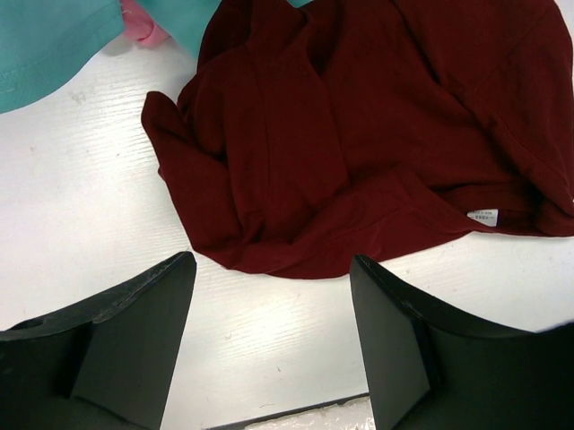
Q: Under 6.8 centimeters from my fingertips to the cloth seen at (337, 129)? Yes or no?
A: No
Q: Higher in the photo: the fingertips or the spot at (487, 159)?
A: The spot at (487, 159)
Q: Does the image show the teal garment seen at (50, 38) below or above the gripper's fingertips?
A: Above
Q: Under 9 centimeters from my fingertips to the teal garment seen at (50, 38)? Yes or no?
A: No
